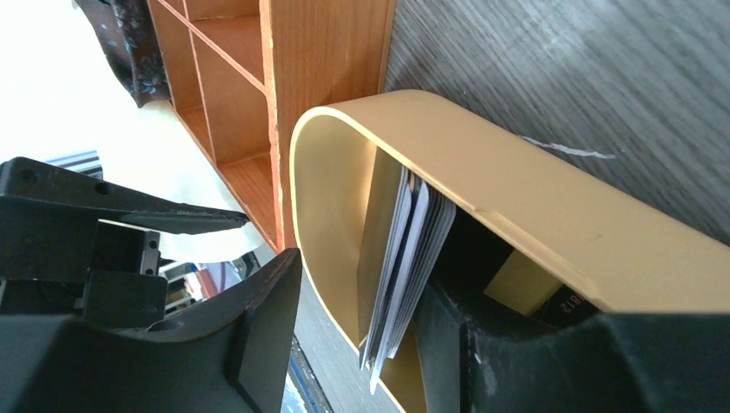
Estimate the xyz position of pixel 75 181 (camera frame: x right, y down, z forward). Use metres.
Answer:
(-0.159, -0.017, 0.206)

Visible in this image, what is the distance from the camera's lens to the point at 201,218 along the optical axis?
221 mm

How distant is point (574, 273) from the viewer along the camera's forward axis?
0.207 ft

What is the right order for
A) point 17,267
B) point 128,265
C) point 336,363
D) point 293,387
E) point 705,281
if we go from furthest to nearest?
point 293,387 → point 336,363 → point 128,265 → point 17,267 → point 705,281

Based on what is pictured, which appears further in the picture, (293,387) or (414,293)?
(293,387)

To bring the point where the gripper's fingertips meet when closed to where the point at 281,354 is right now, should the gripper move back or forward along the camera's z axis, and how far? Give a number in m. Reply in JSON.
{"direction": "back", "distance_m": 0.038}

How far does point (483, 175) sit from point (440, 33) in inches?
2.41

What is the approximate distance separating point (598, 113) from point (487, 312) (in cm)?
5.6

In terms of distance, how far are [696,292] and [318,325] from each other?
30.0 centimetres

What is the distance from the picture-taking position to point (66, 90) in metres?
0.57

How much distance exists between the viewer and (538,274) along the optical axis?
104 millimetres

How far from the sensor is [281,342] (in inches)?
4.38

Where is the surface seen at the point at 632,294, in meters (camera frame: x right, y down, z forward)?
(0.045, 0.014, 0.060)

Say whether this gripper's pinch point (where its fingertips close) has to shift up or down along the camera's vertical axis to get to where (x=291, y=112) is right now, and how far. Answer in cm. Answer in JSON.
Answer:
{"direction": "up", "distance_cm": 5.3}

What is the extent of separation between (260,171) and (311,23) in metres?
0.13

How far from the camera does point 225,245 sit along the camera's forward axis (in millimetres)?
337

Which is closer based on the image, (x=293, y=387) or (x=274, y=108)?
(x=274, y=108)

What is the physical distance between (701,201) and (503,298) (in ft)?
0.18

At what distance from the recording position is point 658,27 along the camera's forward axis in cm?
7.5

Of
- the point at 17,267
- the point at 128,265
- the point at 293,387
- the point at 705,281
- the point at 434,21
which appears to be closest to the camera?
the point at 705,281

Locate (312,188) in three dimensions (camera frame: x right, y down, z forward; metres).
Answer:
(-0.020, -0.009, 0.155)

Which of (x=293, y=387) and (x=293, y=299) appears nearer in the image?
(x=293, y=299)

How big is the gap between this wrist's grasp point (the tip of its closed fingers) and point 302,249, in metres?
0.03

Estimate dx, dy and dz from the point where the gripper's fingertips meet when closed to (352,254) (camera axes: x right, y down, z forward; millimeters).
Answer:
(-1, 3, 29)

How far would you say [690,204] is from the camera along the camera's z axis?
0.267 ft

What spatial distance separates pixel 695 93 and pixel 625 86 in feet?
0.04

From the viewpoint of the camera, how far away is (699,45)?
0.235ft
